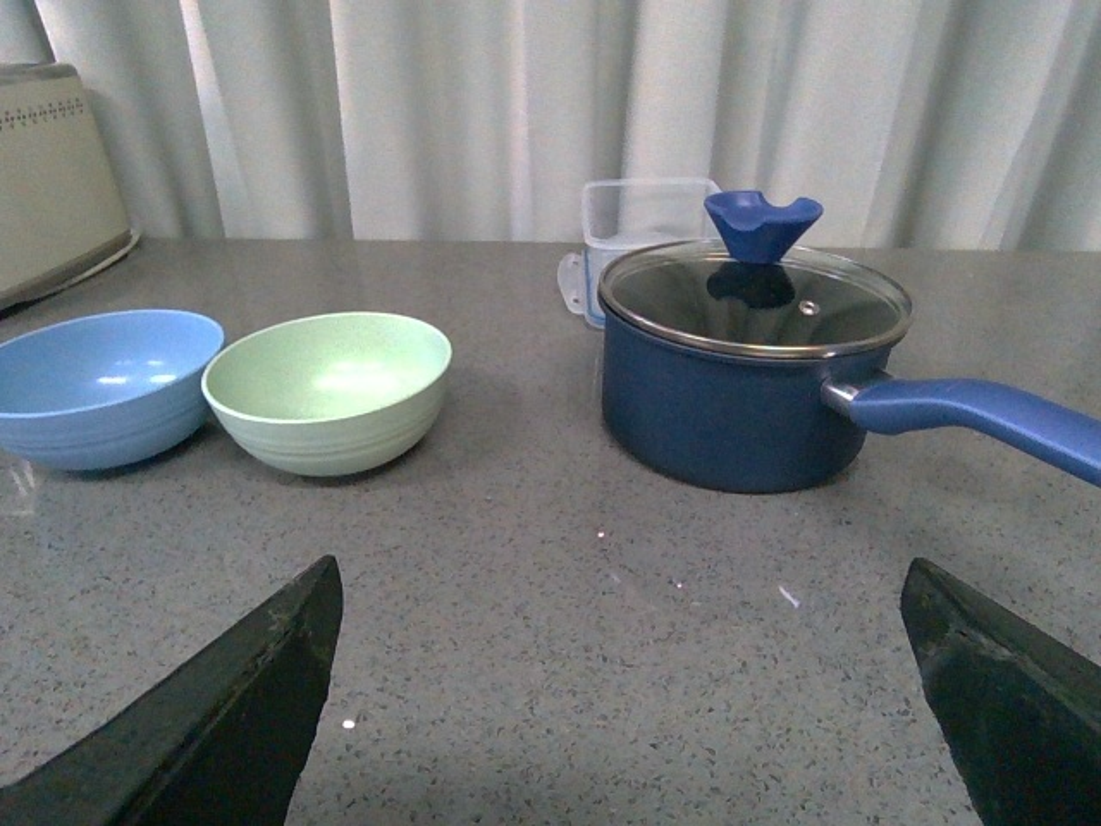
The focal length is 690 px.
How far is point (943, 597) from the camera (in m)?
0.091
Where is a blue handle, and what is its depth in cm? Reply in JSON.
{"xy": [1022, 420], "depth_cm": 25.0}
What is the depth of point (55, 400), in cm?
40.4
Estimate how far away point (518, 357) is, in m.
0.510
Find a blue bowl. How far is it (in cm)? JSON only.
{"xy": [71, 420], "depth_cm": 32.9}
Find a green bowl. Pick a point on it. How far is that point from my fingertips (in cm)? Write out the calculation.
Where the fingertips would meet: pixel (605, 575), depth ≈ 10.0 cm
Green bowl: pixel (334, 394), depth ≈ 42.7 cm
Ahead = object depth - fingertip depth = 42.7 - 10.0 = 32.7 cm
Right of the fingertips ≈ -14.3 cm
Down from the fingertips ≈ -3.9 cm
Straight-line distance = √(ahead² + right² + down²) = √(32.7² + (-14.3)² + (-3.9)²) = 35.9 cm
